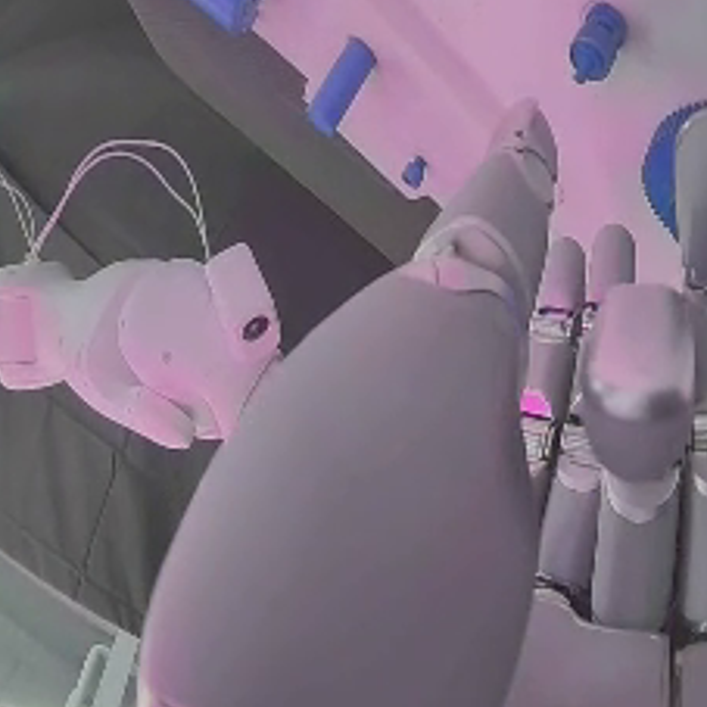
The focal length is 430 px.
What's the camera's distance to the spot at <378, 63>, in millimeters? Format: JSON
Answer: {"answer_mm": 189}
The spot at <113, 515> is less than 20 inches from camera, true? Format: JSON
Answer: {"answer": false}
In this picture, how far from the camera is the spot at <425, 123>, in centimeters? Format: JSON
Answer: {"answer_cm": 20.7}
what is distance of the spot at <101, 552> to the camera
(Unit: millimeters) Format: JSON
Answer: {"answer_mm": 1199}
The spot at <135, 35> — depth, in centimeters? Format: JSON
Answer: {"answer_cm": 95.6}
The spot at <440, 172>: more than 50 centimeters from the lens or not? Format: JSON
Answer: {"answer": false}
